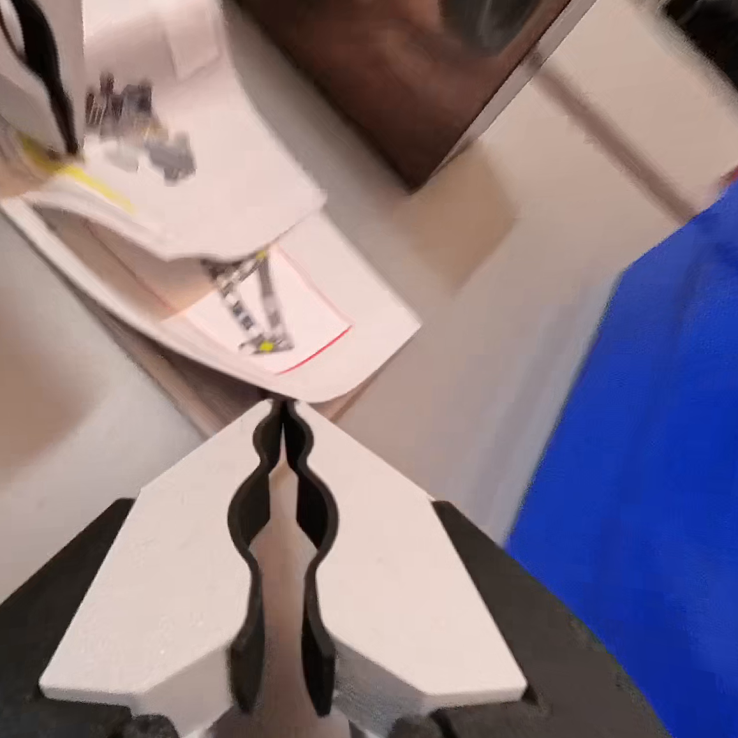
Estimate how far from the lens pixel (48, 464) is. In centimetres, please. It's 13.7 centimetres away.
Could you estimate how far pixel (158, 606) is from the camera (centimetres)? Approximately 6.6 centimetres.
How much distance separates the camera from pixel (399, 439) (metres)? Looks like 0.206 metres.
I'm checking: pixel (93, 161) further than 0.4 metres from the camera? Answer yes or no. No.
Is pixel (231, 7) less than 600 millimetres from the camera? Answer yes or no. Yes.
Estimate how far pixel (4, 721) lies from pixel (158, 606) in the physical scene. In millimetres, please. My estimate is 22 millimetres.
